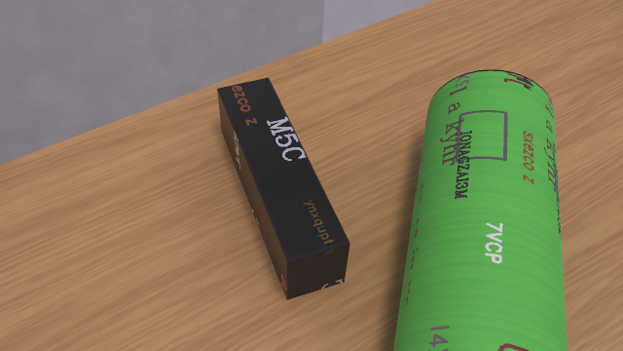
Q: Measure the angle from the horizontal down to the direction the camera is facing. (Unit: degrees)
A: Approx. 50°.
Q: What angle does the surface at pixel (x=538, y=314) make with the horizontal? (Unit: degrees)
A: Approx. 26°.
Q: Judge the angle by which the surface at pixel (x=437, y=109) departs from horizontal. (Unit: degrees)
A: Approx. 64°.
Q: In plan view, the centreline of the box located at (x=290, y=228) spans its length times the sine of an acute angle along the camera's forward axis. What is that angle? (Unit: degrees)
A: Approx. 69°.
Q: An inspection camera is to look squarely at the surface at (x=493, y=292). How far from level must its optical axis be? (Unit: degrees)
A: Approx. 84°.
